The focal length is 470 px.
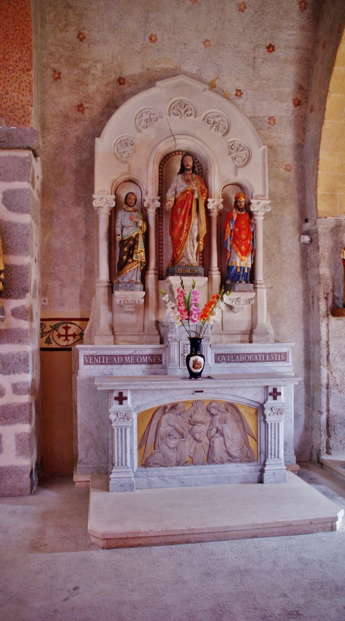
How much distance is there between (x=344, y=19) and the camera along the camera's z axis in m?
4.92

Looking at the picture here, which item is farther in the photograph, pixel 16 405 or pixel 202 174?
pixel 202 174

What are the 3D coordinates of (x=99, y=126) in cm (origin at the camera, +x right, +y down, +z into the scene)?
(-81, -207, 533)

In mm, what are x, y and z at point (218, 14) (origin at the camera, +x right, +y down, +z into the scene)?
(532, -3388, 5435)

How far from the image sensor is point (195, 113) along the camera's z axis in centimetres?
532

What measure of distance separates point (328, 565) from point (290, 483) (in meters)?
1.23

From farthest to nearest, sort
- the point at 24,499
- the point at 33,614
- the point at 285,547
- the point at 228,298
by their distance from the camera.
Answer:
the point at 228,298 → the point at 24,499 → the point at 285,547 → the point at 33,614

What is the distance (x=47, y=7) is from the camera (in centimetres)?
519

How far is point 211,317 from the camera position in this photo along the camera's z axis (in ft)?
15.1

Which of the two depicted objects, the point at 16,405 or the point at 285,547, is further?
the point at 16,405

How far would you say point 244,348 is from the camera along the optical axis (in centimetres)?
504

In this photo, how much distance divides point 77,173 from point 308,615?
457cm

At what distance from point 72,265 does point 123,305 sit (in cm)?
74

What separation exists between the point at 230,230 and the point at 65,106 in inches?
90.1

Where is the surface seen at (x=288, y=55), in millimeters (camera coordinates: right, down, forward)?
(1351, -2979, 5536)

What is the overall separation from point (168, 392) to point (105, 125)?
9.82 ft

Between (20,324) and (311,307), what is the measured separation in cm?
327

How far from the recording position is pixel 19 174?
4484 mm

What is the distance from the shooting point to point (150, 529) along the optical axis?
11.0ft

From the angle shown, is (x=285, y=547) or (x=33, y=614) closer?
(x=33, y=614)

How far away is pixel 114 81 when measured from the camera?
5.35 meters

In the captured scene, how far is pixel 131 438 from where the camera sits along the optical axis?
4238 millimetres

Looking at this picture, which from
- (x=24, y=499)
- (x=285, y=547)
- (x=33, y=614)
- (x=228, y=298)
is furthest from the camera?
(x=228, y=298)
